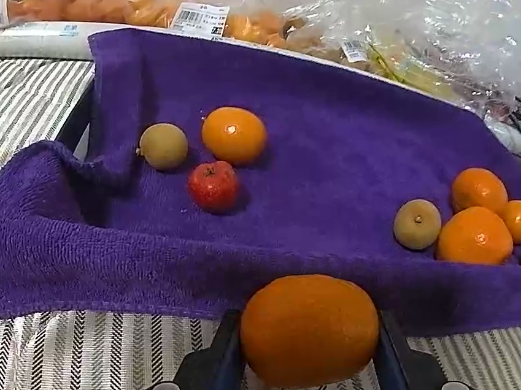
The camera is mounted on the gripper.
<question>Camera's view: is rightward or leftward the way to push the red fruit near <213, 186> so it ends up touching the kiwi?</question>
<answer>rightward</answer>
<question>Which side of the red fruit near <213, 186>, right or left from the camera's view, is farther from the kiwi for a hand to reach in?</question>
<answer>left</answer>
